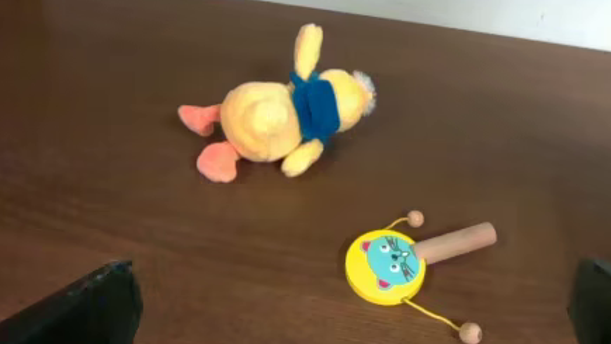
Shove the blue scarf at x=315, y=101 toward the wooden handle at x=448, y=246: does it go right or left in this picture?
right

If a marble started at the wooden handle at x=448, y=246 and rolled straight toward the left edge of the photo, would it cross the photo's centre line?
yes

